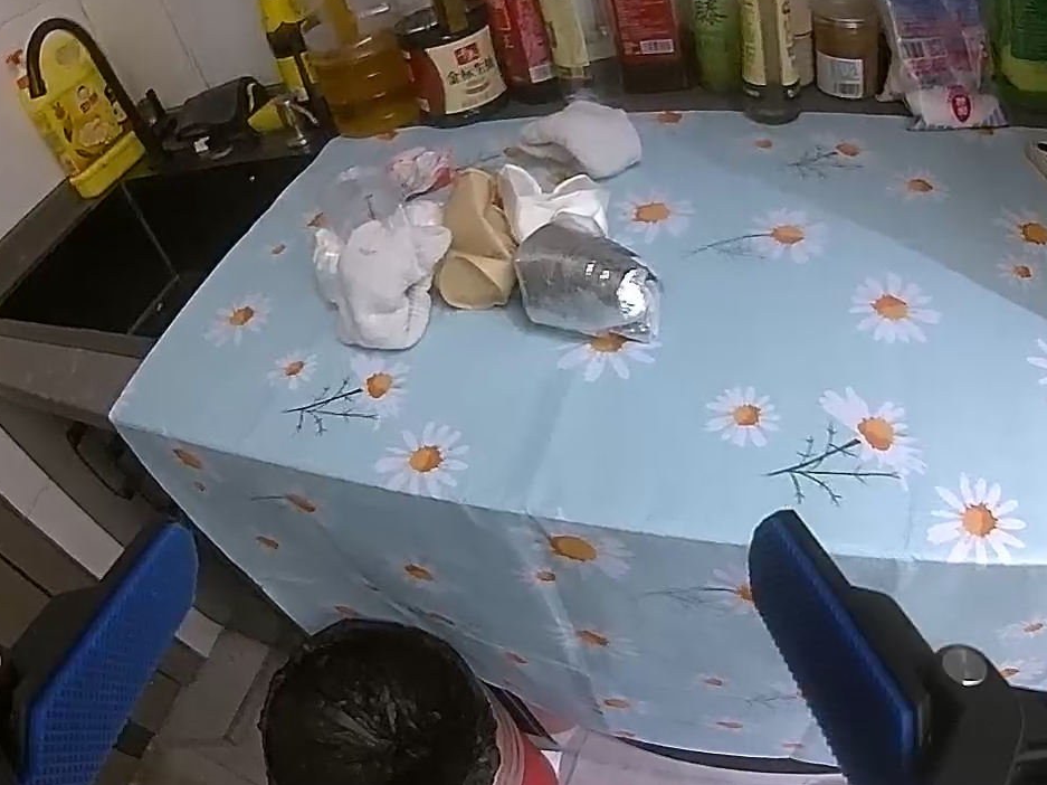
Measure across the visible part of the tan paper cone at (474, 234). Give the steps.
Actual size ≈ 9.4 cm
Edge pixels: (474, 169), (474, 309)
Size in pixels = 309 - 169 = 140 px
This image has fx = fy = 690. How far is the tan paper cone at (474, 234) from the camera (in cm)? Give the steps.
Depth = focal length · actual size / size in pixels = 690 · 9.4 / 140 = 46.3 cm
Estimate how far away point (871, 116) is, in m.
0.52
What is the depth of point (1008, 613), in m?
0.26
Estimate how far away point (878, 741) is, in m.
0.06
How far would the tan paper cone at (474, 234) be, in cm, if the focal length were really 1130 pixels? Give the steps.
Depth = focal length · actual size / size in pixels = 1130 · 9.4 / 140 = 75.9 cm
